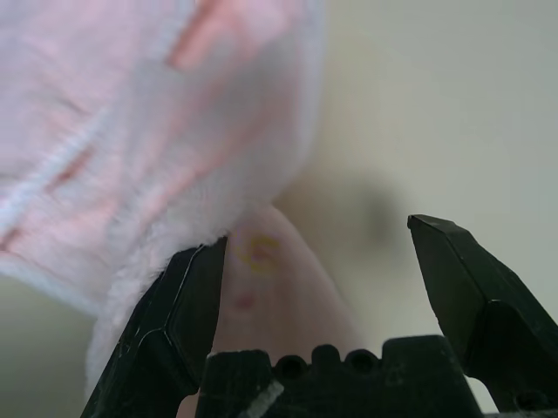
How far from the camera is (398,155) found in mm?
160

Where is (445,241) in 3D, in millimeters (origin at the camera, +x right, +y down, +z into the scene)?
(48, 9, 96)

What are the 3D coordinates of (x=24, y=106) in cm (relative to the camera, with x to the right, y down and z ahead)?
(-11.0, -4.5, 14.9)

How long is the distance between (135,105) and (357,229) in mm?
112

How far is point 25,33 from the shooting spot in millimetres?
154

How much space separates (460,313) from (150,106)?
0.14 metres

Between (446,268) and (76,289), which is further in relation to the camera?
(76,289)

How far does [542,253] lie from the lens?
153 millimetres

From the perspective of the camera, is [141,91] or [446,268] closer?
[446,268]

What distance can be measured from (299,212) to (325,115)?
49 millimetres

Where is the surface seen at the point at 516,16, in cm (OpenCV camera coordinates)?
(12.4, -9.8, 17.4)

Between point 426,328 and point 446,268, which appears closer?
point 446,268

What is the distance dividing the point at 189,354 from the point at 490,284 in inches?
2.86

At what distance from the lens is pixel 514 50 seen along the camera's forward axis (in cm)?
17.1

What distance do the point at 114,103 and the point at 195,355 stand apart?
11.6 centimetres

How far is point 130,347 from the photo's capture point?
0.234ft

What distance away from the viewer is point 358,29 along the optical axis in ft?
0.56

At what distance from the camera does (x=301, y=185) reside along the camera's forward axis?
15.5 centimetres

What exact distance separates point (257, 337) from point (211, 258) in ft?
0.17

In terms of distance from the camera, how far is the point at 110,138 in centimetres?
14.9

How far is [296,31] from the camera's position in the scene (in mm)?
160
